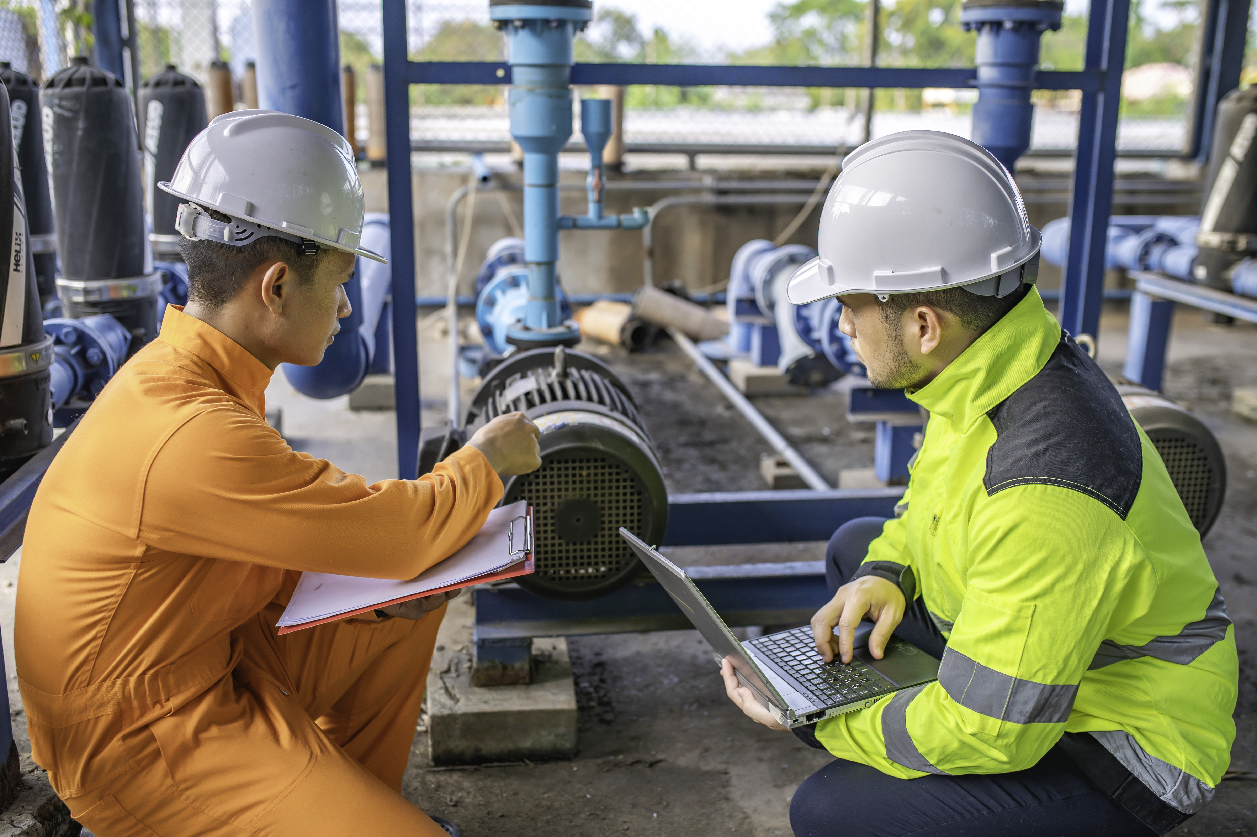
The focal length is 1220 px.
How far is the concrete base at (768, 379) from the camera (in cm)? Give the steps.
Edges: (727, 372), (808, 392)
True span ≈ 34.5 cm
Span in pixels = √((808 - 727)² + (392 - 372)²) = 83 px
Depth = focal length × true span / span in pixels = 1220 × 34.5 / 83 = 507.1 cm
